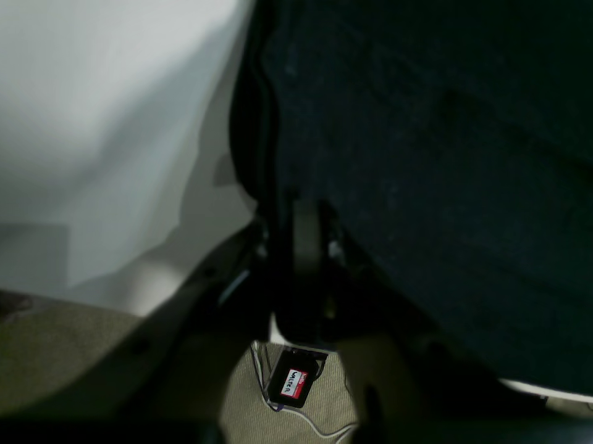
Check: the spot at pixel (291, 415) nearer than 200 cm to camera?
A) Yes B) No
A
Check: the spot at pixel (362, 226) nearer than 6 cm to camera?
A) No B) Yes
A
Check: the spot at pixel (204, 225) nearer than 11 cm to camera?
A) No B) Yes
A
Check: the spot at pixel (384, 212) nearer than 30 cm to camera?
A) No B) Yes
B
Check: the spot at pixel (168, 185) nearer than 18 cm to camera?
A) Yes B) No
A
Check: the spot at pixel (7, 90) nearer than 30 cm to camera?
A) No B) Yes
B
